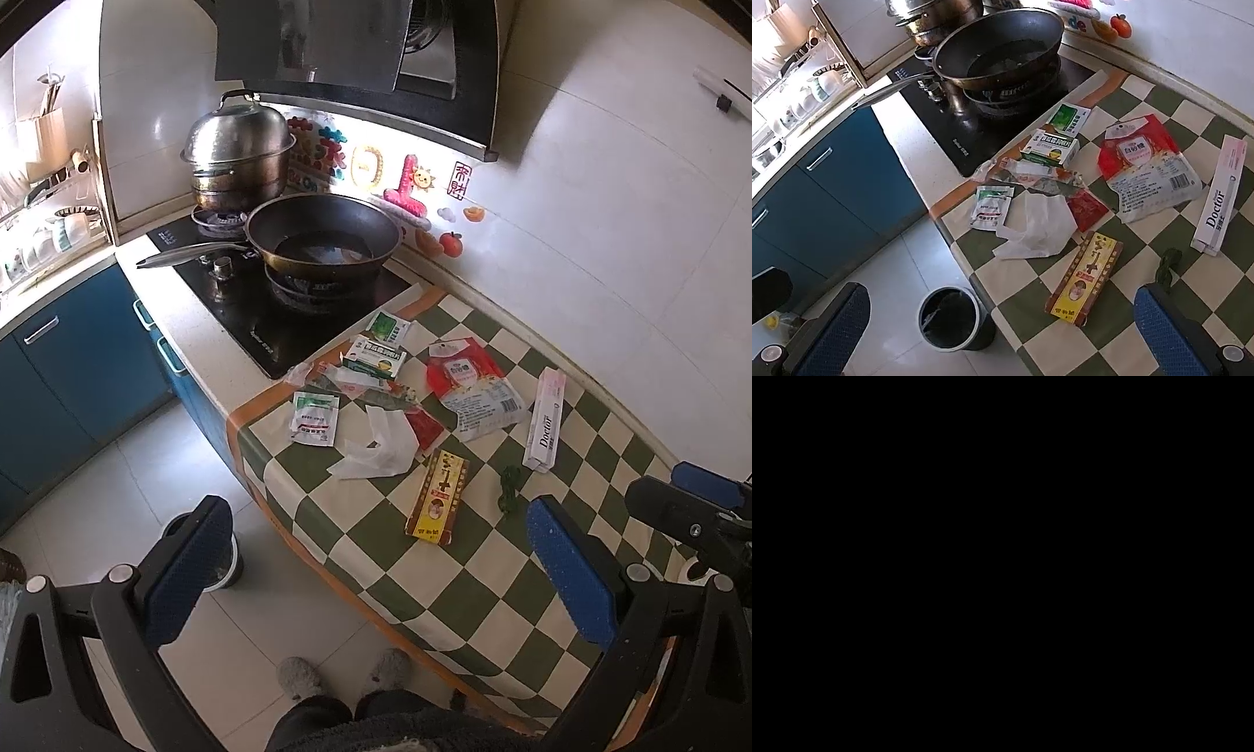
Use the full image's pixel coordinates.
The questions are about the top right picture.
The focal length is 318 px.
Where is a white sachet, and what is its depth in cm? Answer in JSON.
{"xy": [991, 208], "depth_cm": 58.1}
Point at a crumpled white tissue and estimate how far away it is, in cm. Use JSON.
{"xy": [1036, 226], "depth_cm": 48.8}
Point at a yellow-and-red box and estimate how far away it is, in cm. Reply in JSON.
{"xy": [1086, 280], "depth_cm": 43.6}
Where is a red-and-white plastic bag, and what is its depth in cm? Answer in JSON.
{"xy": [1145, 166], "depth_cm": 51.6}
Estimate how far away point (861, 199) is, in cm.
133.3
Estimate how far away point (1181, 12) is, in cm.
43.5
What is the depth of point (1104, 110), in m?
0.627
